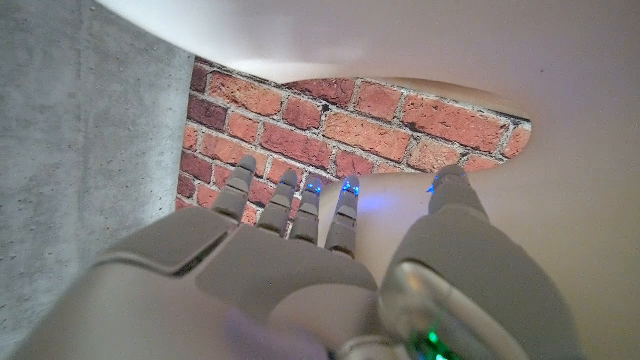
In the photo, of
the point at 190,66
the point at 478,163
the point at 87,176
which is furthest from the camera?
the point at 190,66

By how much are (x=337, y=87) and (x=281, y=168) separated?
216 millimetres

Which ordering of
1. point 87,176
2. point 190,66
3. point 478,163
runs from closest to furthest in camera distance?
point 478,163, point 87,176, point 190,66

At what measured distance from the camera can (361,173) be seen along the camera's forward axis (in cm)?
50.0

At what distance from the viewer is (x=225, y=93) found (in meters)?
0.547

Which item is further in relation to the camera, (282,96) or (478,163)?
(282,96)

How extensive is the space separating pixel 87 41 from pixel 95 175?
259mm

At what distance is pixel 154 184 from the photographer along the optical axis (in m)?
0.661

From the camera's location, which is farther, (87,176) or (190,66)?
(190,66)

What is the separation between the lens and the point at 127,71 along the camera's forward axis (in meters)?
0.510

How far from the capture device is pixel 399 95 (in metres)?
0.451

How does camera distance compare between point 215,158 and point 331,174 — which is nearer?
point 331,174

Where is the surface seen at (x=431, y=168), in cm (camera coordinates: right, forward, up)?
(22.2, 46.1, 3.7)

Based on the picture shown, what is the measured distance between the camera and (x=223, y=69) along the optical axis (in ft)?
1.769

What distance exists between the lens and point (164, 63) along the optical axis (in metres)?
0.580

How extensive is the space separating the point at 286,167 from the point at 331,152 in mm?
117

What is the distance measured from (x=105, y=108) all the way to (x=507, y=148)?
83.7cm

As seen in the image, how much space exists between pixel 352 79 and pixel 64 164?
61.5 cm

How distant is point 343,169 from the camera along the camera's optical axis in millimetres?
509

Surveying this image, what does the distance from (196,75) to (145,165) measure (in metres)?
0.274

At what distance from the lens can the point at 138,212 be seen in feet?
2.102

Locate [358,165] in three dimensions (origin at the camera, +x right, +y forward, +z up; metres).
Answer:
(0.077, 0.499, 0.047)

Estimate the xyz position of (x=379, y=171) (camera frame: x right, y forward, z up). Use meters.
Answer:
(0.121, 0.487, 0.033)
